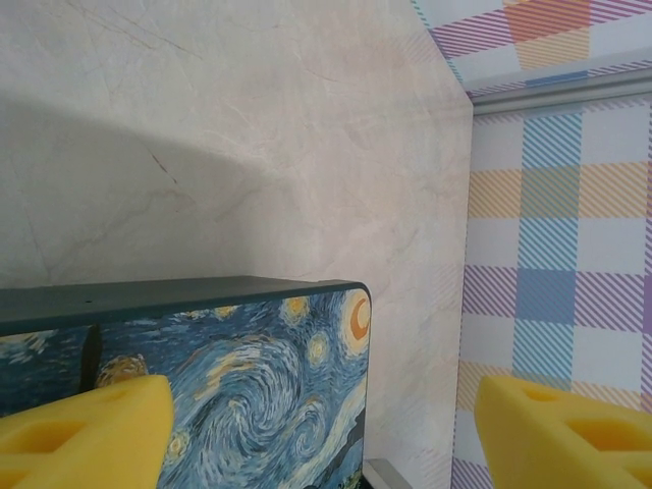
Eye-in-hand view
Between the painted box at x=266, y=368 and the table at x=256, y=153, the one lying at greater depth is the table.
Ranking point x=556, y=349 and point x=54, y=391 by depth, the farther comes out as point x=556, y=349.
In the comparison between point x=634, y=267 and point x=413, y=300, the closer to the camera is point x=413, y=300.
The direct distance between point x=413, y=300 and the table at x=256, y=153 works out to 11.9 in.
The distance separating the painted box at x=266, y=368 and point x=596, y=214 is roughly 27.3 in.
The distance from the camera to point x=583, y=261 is 25.5 in.
